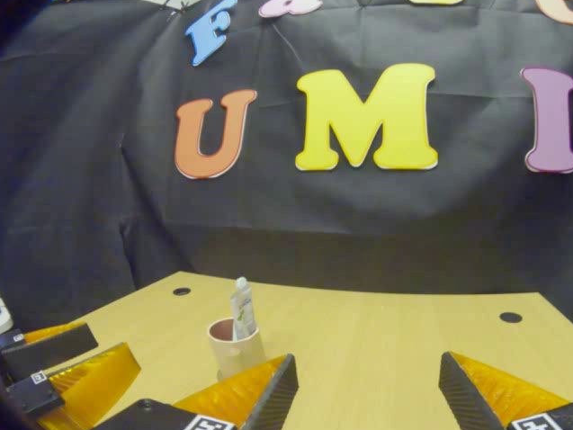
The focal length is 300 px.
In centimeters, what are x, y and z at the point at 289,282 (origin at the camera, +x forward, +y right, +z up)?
(76.7, 0.2, -20.7)

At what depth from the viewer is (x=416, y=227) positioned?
1.932ft

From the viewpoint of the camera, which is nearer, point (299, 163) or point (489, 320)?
point (489, 320)

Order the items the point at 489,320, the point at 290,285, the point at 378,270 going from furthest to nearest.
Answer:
the point at 290,285 > the point at 378,270 > the point at 489,320

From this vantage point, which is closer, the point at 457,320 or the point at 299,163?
the point at 457,320

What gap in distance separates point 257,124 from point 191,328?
0.596 metres

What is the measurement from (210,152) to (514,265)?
2.885 feet

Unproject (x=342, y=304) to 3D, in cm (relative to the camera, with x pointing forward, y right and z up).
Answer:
(66.2, 12.8, -24.7)

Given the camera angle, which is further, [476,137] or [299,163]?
[299,163]

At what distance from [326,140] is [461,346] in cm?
58.7

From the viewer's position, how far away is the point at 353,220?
2.127 feet

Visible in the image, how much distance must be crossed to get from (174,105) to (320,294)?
2.743 feet

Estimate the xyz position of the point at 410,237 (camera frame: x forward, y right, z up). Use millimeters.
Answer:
(600, 276, -55)

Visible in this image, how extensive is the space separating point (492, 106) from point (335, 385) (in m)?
0.707

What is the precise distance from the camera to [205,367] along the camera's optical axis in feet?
1.500

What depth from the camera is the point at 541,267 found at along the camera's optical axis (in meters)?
0.465

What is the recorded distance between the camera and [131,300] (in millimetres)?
767

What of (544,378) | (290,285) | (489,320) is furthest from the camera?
(290,285)

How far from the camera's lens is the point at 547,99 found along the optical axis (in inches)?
15.57

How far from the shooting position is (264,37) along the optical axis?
72.0cm

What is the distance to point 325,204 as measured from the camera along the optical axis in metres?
0.674

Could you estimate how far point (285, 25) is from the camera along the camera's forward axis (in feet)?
2.242

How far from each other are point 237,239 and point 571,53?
1.066 metres
